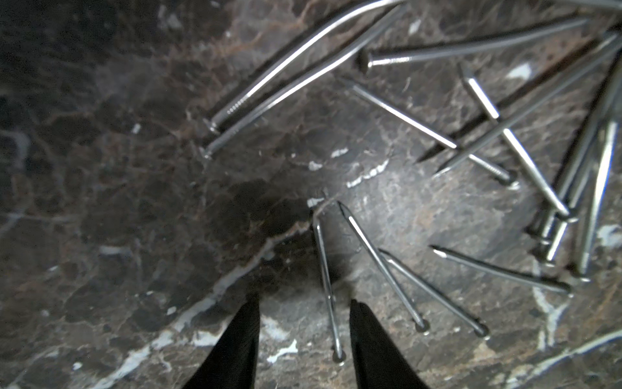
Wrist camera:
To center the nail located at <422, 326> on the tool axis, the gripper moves 0.06 metres right and 0.02 metres down.
